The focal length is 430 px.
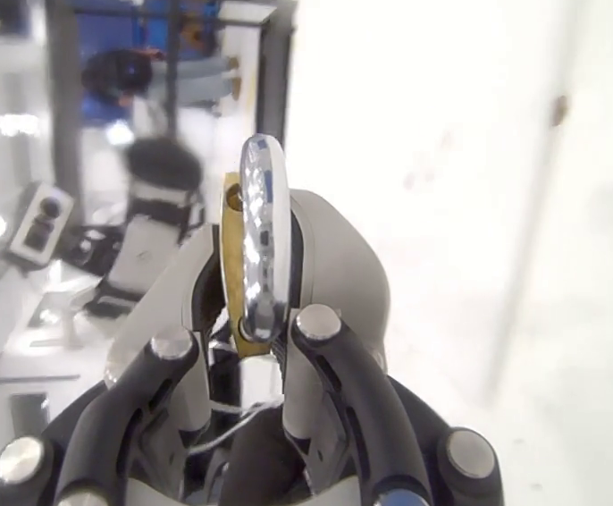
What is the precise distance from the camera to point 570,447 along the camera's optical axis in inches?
8.30

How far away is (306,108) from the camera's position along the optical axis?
1.787 ft

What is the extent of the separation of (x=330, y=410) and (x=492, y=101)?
0.221 m

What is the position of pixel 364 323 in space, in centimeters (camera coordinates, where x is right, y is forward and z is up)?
(1.3, 10.4, -1.7)

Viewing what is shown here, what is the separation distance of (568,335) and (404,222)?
14.8 centimetres

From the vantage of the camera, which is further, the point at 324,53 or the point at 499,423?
the point at 324,53

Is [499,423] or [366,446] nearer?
[366,446]

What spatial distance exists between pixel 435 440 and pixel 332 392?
0.064ft

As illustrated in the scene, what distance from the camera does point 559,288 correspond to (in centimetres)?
21.4

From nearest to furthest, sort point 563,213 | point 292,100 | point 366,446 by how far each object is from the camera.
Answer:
point 366,446, point 563,213, point 292,100

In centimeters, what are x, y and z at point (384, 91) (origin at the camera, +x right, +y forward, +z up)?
(6.4, 35.2, 13.1)

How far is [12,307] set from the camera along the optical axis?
5094 mm

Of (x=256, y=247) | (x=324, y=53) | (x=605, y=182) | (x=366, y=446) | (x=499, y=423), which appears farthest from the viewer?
(x=324, y=53)

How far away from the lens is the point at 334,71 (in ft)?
1.469

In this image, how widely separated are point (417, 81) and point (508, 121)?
95 millimetres

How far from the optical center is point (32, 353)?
5021mm

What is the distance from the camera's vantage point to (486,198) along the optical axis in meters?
0.254

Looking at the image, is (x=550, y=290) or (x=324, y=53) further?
(x=324, y=53)

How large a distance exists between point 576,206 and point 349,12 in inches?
11.86

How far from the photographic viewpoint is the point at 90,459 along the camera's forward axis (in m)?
0.063

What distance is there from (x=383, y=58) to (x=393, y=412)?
0.338 meters

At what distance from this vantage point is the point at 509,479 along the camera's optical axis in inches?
9.69

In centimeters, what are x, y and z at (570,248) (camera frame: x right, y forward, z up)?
(12.0, 20.6, 0.2)
